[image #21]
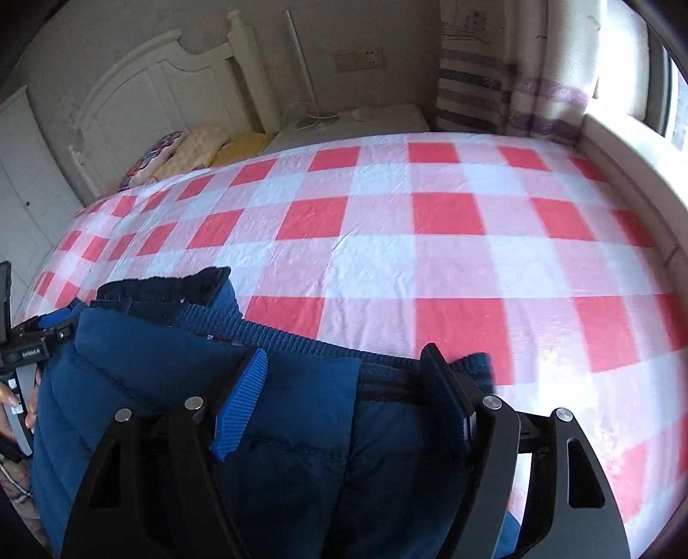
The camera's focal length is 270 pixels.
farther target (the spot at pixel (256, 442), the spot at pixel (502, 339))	The spot at pixel (502, 339).
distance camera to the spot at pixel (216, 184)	33.7 cm.
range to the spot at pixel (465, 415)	6.9 cm.
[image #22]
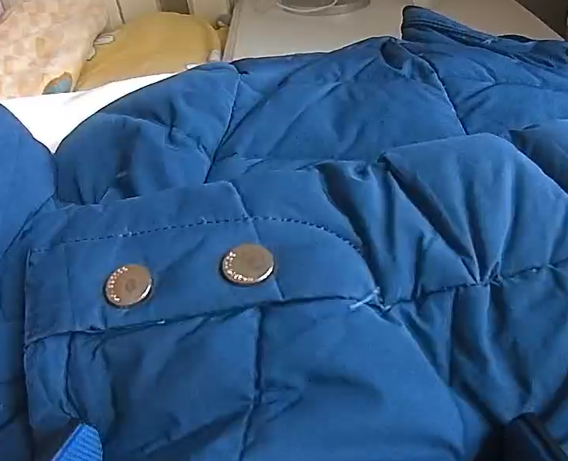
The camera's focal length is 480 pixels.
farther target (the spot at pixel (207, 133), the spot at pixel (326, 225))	The spot at pixel (207, 133).
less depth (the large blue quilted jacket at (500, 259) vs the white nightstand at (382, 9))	The large blue quilted jacket.
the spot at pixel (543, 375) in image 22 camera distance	10.5 cm.
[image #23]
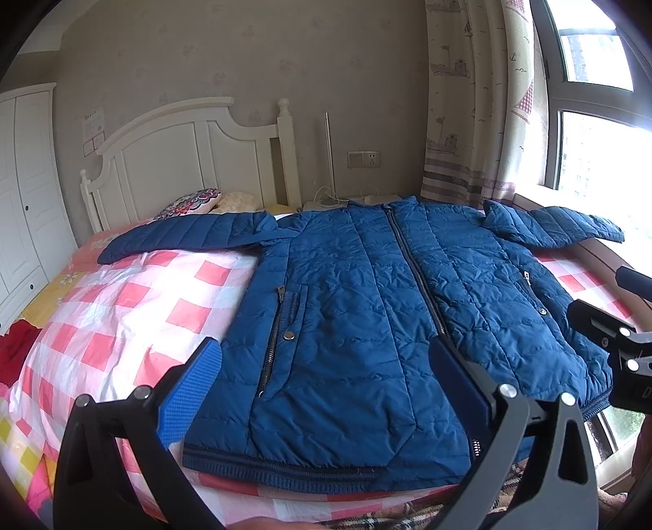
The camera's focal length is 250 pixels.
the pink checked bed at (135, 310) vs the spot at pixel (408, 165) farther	The spot at pixel (408, 165).
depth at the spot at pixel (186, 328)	31.4 cm.
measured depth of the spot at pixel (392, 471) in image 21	8.9 cm.
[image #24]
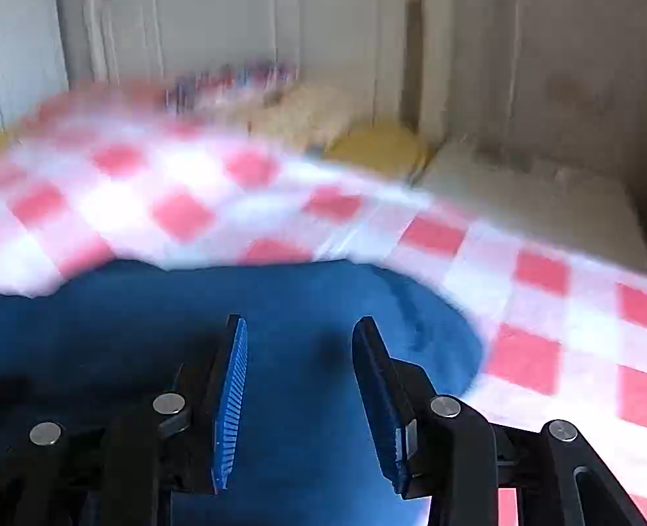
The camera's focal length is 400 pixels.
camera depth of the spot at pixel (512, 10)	78.9 cm.
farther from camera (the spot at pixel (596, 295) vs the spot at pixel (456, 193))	The spot at pixel (456, 193).
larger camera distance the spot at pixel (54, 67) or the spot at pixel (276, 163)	The spot at pixel (54, 67).
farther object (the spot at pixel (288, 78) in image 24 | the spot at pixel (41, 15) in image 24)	The spot at pixel (41, 15) in image 24.
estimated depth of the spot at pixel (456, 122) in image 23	85.0 cm.
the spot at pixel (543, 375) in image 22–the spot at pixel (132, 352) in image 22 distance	10.4 cm.
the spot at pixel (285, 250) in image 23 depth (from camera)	47.0 cm.
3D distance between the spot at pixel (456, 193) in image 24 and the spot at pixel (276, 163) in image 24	44.8 cm.
